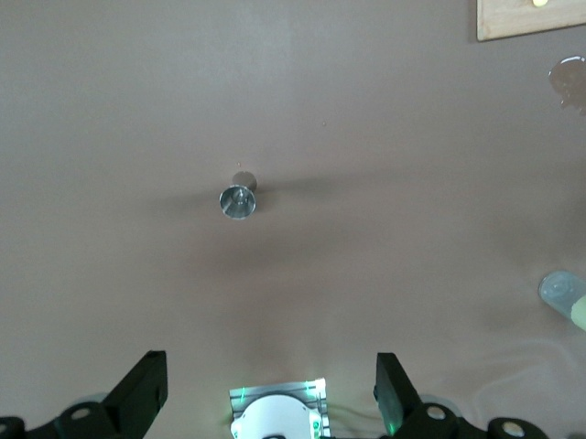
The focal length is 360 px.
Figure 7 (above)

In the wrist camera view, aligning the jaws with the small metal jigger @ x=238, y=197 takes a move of 6.8cm to the left and 6.9cm up.
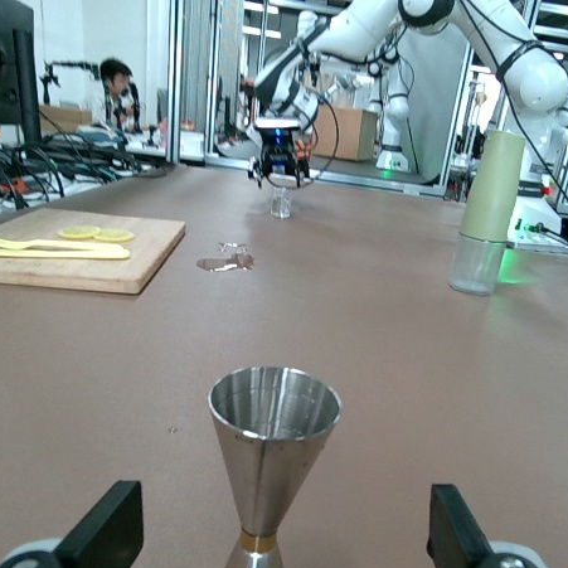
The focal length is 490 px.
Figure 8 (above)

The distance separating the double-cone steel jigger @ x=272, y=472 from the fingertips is 1.0cm.
